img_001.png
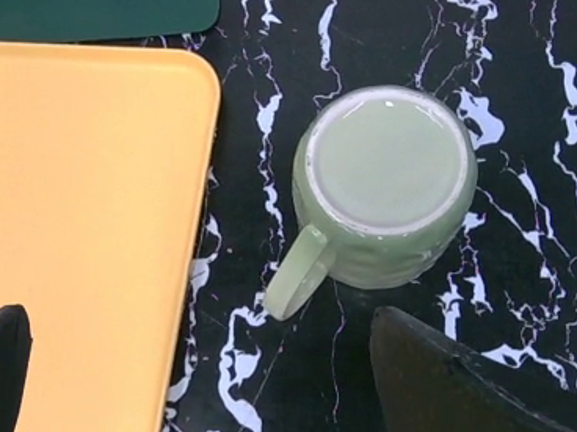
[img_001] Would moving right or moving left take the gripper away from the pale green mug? Left.
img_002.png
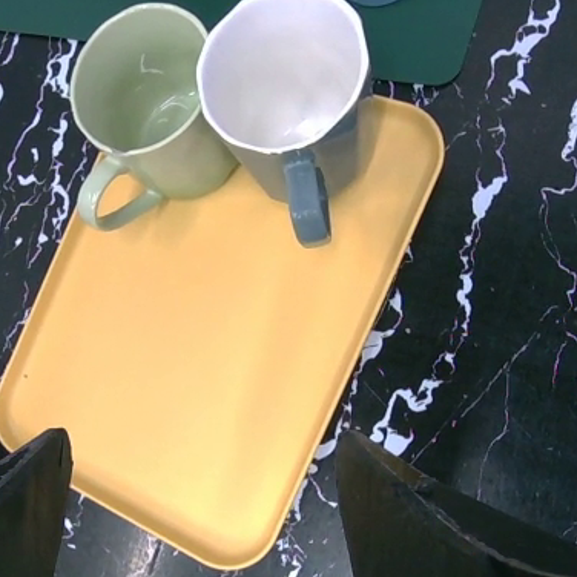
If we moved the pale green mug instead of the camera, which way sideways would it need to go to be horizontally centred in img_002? Right.
